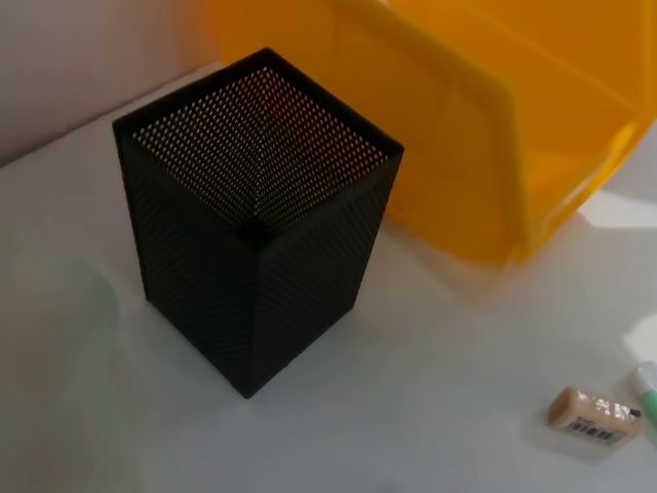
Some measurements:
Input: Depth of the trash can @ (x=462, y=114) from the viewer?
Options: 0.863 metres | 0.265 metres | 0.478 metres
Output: 0.265 metres
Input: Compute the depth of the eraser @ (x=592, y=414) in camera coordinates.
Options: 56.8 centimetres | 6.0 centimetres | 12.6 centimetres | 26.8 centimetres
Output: 26.8 centimetres
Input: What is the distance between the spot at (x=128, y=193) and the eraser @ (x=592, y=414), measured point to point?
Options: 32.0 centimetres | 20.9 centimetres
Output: 20.9 centimetres
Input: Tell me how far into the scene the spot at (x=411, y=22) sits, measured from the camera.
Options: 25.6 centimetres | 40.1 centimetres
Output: 25.6 centimetres
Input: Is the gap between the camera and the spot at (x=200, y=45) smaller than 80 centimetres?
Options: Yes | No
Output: Yes
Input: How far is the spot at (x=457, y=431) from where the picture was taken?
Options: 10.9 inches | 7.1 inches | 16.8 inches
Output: 10.9 inches
